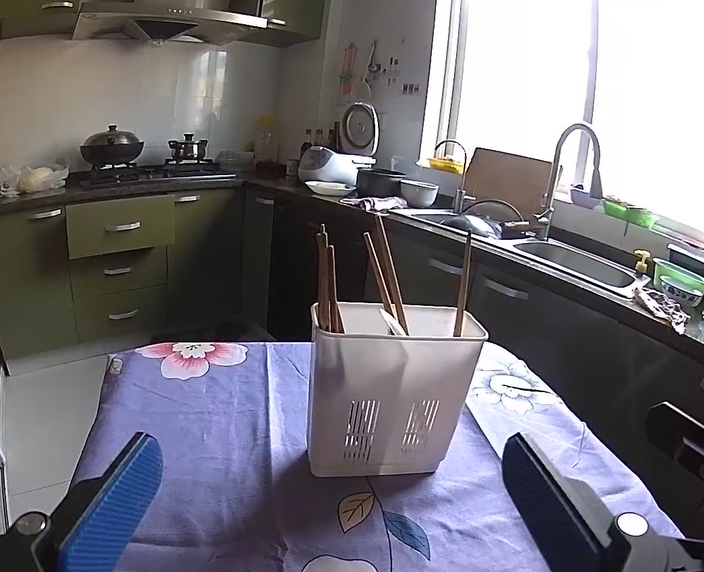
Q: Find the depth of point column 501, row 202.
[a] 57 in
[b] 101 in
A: [a]
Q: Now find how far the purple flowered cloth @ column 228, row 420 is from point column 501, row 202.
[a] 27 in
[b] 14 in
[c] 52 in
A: [c]
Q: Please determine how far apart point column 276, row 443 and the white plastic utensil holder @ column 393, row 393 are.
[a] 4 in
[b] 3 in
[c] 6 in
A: [c]
